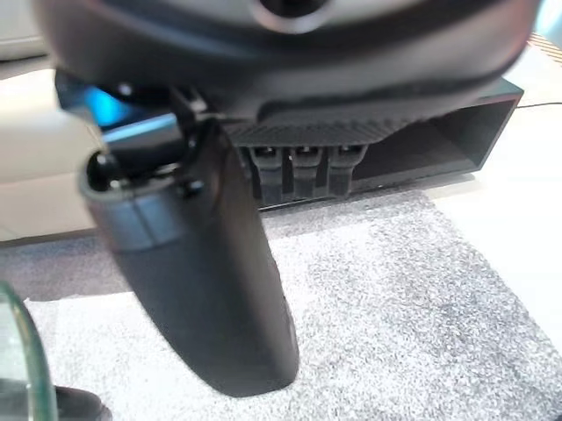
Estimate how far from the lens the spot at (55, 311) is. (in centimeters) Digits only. 50.4
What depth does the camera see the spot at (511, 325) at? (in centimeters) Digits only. 41.1
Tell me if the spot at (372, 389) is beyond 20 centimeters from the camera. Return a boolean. True
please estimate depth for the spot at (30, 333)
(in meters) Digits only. 0.136
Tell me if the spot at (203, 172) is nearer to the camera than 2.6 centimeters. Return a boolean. False
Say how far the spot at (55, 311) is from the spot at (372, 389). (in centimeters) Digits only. 57.9
